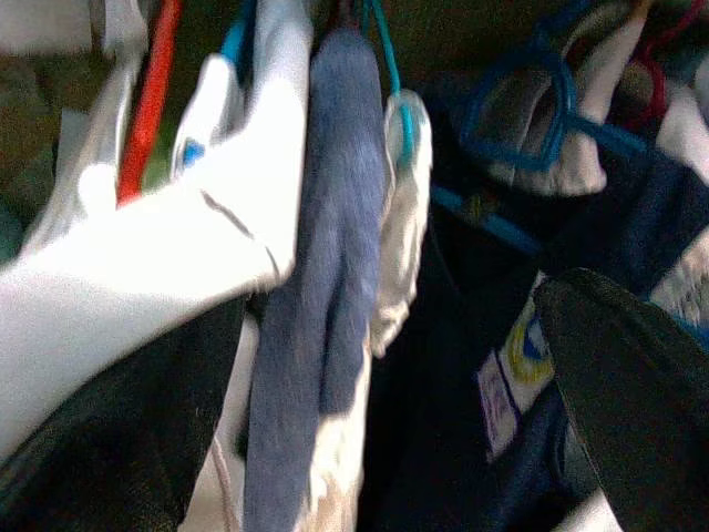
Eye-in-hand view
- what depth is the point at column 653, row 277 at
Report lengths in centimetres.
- 21.4 cm
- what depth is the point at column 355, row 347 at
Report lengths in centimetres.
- 12.7 cm
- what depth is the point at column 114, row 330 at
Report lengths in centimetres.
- 6.4 cm
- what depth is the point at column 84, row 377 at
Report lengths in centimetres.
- 6.2 cm
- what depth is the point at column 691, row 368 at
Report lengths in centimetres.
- 6.3 cm
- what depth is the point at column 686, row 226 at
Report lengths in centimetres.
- 21.1 cm
